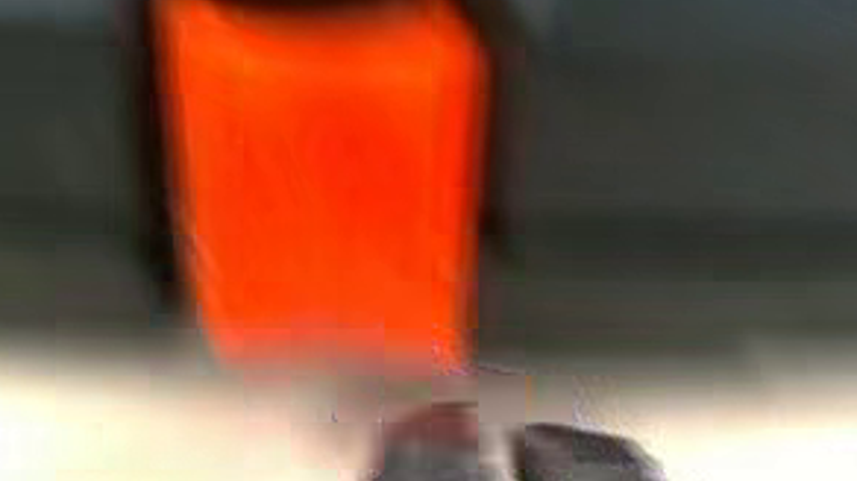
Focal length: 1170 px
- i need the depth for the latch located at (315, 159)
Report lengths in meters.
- 0.107 meters
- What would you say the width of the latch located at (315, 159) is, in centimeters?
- 3.0 centimeters
